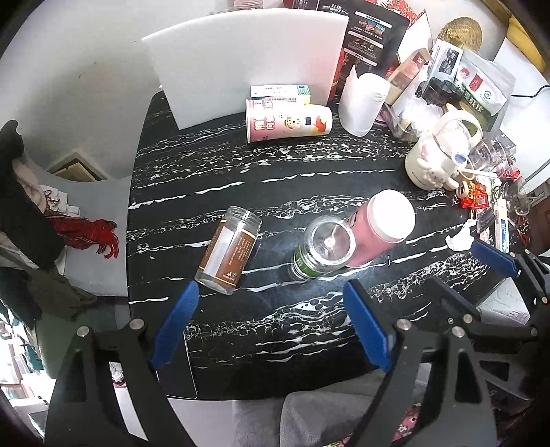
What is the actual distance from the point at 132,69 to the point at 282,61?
44.9cm

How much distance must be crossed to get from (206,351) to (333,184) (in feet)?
1.197

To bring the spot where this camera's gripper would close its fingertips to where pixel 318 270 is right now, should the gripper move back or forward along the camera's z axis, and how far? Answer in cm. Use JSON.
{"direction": "forward", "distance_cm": 9.2}

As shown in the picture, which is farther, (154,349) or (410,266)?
(410,266)

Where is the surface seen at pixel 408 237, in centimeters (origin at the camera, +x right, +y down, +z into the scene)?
(25.8, 3.3, 33.8)

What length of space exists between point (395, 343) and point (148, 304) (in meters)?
0.371

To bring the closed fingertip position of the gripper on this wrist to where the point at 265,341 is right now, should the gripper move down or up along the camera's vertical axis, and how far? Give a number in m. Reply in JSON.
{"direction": "down", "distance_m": 0.152}

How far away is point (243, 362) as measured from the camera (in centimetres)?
27.5

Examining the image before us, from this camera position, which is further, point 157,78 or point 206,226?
point 157,78

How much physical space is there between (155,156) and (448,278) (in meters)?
0.680

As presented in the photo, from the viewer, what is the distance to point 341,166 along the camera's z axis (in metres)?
0.387

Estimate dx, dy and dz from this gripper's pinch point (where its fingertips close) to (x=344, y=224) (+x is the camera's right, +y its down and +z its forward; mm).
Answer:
(77, -30, 84)

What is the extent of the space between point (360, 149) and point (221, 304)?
0.401 metres

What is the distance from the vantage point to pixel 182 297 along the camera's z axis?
0.313 ft

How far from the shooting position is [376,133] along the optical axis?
0.421 m

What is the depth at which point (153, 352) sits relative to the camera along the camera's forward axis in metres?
0.060

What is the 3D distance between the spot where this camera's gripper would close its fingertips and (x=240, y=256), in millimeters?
158

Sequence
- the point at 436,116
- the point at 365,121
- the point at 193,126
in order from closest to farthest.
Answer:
the point at 436,116
the point at 365,121
the point at 193,126

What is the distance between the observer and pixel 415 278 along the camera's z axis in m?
0.312

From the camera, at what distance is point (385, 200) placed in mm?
215

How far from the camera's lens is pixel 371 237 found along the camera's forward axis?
0.221 meters

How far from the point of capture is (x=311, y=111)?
35.3 cm

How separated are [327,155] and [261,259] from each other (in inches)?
9.32

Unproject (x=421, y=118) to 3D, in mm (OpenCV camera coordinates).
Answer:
(301, -203, 307)

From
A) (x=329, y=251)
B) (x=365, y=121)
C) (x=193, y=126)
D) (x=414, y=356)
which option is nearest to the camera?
(x=414, y=356)

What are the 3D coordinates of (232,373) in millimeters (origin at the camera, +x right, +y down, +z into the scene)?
(-62, 245, 268)

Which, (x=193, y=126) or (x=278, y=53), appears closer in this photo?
(x=278, y=53)
